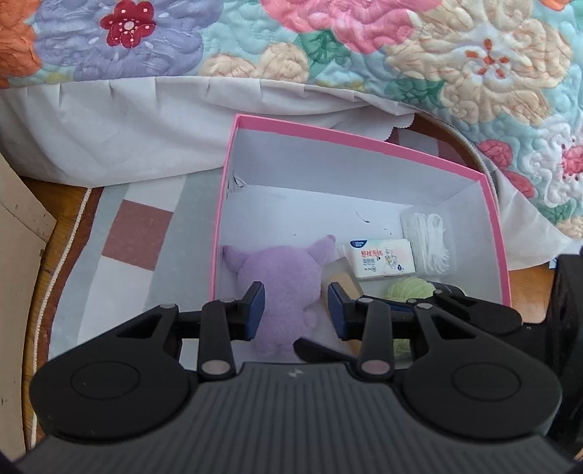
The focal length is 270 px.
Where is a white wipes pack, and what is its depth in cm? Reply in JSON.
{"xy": [383, 257], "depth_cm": 28.9}
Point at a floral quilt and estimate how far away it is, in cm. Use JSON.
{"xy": [364, 55], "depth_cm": 20.9}
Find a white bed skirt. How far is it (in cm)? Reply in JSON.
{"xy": [128, 128], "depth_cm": 22.6}
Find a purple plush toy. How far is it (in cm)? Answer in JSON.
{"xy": [281, 277], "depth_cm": 23.8}
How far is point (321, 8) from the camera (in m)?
0.18
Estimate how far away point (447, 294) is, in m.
0.19
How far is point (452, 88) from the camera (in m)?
0.20
